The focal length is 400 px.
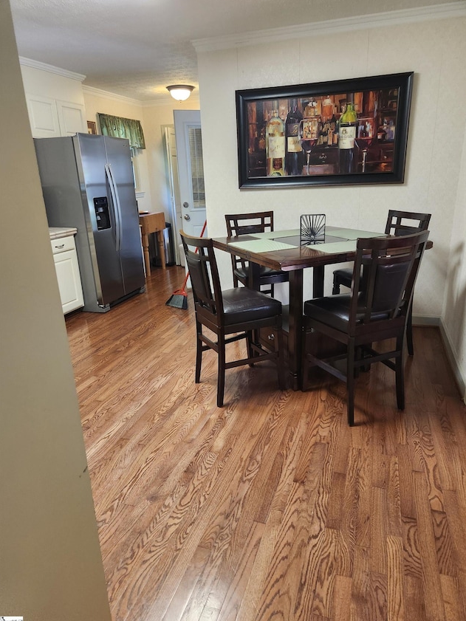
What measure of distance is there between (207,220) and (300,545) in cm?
308

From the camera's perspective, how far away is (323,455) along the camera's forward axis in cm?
192

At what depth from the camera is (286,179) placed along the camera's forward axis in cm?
353

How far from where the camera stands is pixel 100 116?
520 cm

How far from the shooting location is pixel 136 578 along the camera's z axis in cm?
137

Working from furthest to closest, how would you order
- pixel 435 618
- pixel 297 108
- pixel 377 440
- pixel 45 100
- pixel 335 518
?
pixel 45 100 → pixel 297 108 → pixel 377 440 → pixel 335 518 → pixel 435 618

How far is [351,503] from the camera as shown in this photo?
1635 millimetres

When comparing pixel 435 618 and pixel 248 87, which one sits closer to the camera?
pixel 435 618

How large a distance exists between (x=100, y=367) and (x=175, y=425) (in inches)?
40.2

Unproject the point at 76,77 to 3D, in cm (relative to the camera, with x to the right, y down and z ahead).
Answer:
(-177, -263, 446)

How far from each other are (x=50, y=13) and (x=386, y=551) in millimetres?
3781

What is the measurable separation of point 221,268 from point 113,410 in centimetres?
205

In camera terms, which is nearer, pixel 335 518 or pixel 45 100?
pixel 335 518

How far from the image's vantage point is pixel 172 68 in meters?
4.28

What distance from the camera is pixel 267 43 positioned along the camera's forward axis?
130 inches

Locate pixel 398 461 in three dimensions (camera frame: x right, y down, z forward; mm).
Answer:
(778, 709, 1860)

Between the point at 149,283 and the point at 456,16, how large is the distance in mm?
4072

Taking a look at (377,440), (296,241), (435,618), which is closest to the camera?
(435,618)

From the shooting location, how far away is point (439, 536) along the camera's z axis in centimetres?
147

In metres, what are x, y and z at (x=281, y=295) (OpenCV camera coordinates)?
(0.49, -0.15, 4.04)

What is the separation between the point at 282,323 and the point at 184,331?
4.30 ft

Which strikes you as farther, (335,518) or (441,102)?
(441,102)

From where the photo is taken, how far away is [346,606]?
1248 mm
